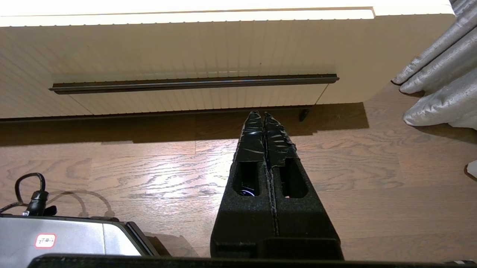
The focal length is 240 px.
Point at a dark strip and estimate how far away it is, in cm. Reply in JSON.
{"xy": [302, 79], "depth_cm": 50.0}
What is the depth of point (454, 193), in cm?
70.3
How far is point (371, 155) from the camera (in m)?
0.73
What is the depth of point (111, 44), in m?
0.39
